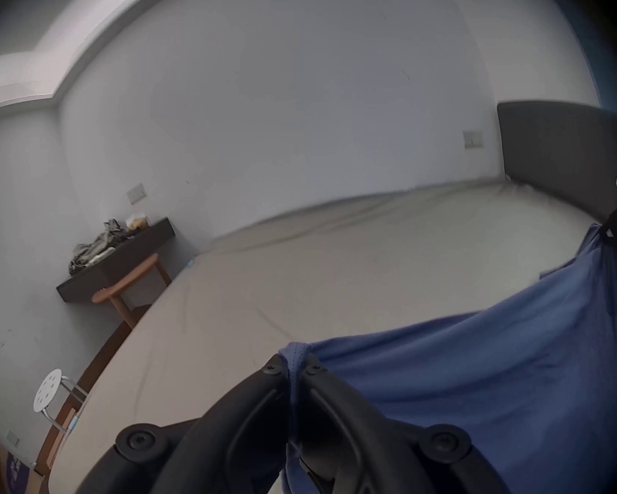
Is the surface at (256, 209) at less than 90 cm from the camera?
No.
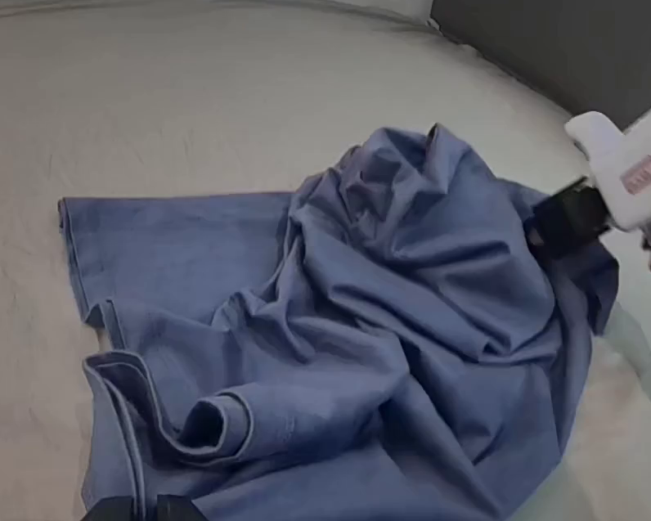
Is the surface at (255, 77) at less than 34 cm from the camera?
No.
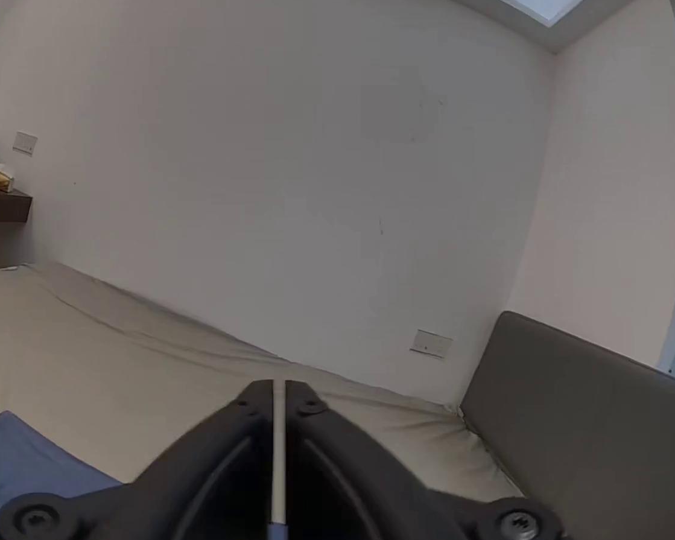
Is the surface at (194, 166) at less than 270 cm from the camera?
Yes.
